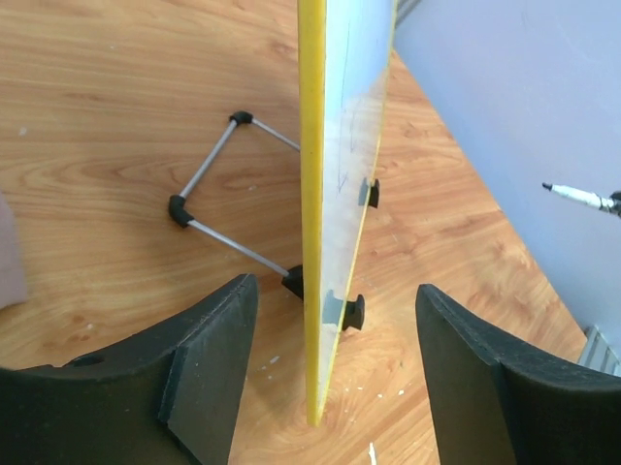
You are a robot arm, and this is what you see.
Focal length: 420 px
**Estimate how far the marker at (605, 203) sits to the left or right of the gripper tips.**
7.5in right, more or less.

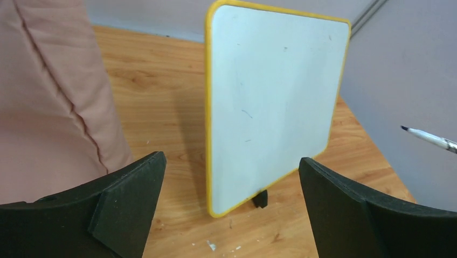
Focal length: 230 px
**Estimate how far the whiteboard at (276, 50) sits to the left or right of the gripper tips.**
2.2in right, more or less.

